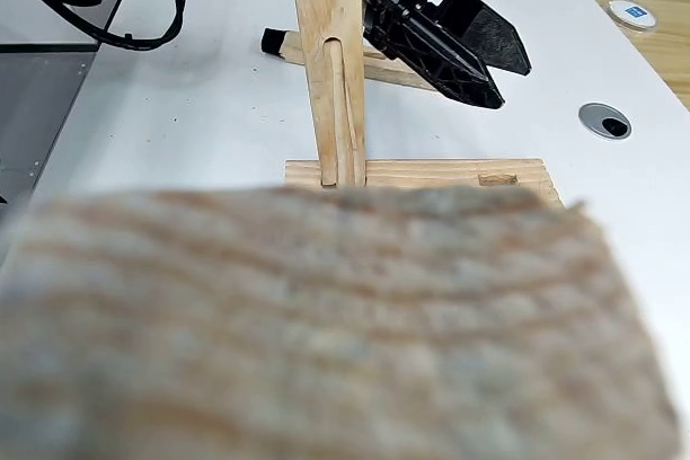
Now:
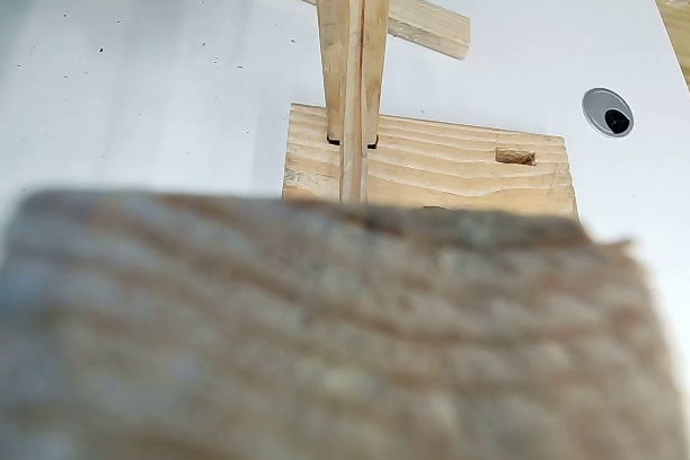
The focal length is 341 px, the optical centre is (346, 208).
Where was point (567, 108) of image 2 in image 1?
[566, 122]
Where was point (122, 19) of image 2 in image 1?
[189, 97]
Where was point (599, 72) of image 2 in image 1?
[584, 88]
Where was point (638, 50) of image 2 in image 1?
[618, 71]
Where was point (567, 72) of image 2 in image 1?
[559, 95]
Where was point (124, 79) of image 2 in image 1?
[193, 138]
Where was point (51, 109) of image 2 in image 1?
[135, 165]
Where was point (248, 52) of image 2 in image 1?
[289, 109]
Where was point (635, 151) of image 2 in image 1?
[639, 149]
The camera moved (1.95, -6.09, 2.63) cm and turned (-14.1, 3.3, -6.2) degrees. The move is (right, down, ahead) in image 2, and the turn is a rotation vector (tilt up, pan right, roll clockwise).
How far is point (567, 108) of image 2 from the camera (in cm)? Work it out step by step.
Match in image 1: (566, 122)
Lens distortion: small
With the camera's turn undone = (566, 122) rotated by (14.1, -3.3, 6.2) degrees = (570, 56)
Parallax in y = 56 - 108 = -52 px
Pixels from centre = 56 - 208 = -152 px
Depth = (focal length * move down - pixels from centre * move ahead) / parallax = (341 * (-6.09) - (-152) * 2.63) / (-52) = (-2076.69 - (-399.76)) / (-52) = -1676.93 / (-52) = 32.2 cm
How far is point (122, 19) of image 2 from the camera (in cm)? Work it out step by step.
Match in image 1: (189, 97)
Lens distortion: small
With the camera's turn undone = (189, 97) rotated by (14.1, -3.3, 6.2) degrees = (162, -33)
Parallax in y = -33 - 19 = -52 px
Pixels from centre = -33 - 208 = -241 px
Depth = (focal length * move down - pixels from centre * move ahead) / parallax = (341 * (-6.09) - (-241) * 2.63) / (-52) = (-2076.69 - (-633.83)) / (-52) = -1442.86 / (-52) = 27.7 cm
